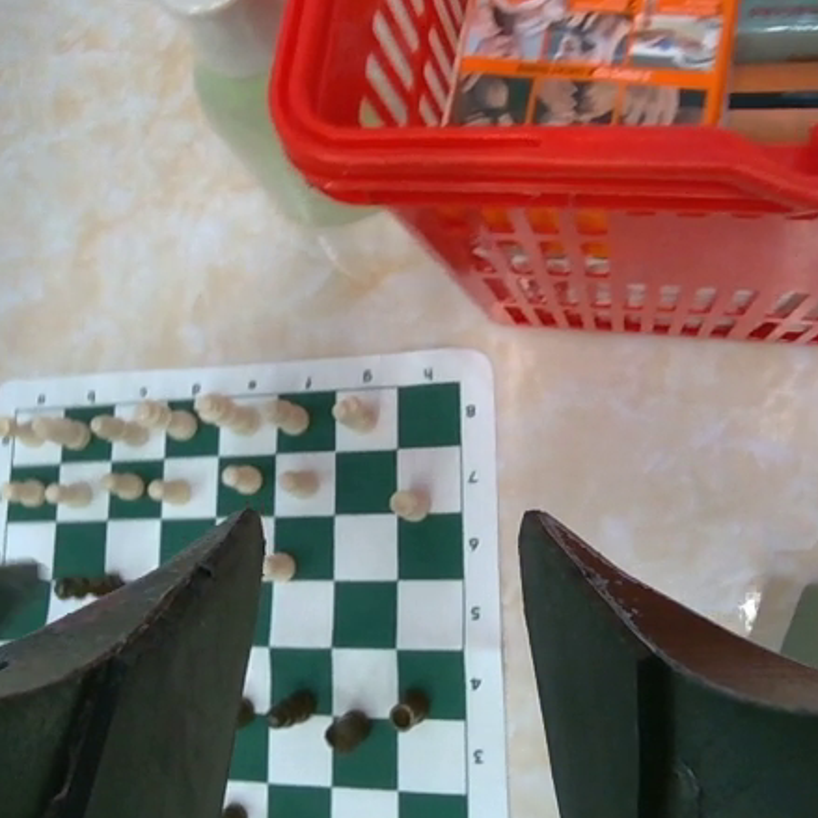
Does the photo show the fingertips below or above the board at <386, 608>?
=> above
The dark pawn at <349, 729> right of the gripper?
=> no
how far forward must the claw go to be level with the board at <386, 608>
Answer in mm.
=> 104 mm
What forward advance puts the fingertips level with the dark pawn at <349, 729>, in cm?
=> 4.0 cm
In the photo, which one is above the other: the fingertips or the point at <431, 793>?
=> the fingertips
